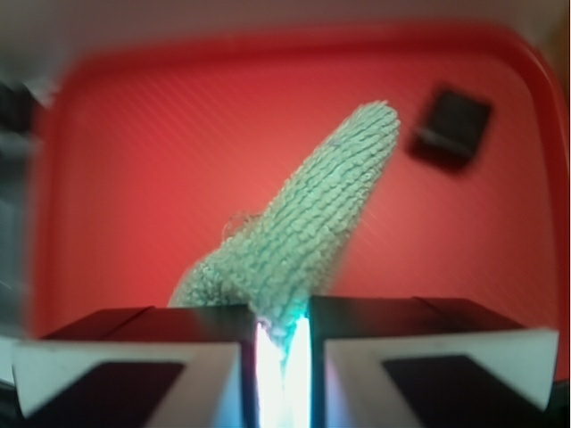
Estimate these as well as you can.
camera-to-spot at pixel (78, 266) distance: 23.5 cm
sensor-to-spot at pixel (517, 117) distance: 20.6 cm
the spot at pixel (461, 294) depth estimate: 19.9 cm
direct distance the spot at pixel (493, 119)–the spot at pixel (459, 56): 5.6 cm
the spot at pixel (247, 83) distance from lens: 23.3 cm
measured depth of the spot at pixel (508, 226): 20.0 cm
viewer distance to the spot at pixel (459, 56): 21.5 cm
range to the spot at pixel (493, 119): 20.8 cm
